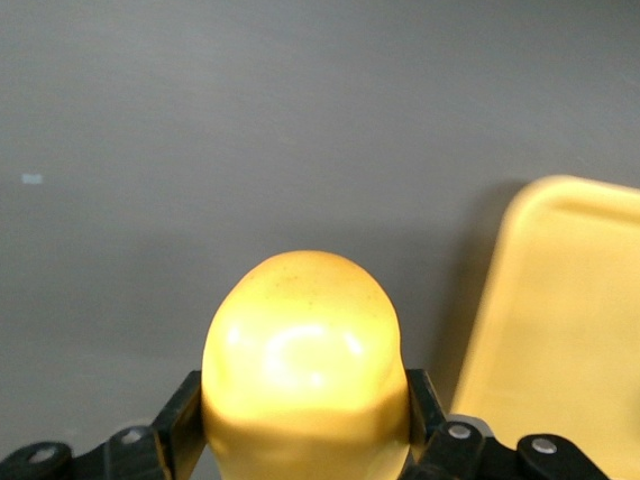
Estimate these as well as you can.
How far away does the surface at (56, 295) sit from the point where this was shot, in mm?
About 323 mm.
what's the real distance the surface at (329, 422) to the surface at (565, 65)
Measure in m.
About 0.287 m.
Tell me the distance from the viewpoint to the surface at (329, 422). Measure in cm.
About 12.3 cm.
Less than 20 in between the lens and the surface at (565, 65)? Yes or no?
Yes.
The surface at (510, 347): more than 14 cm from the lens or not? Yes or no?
Yes.
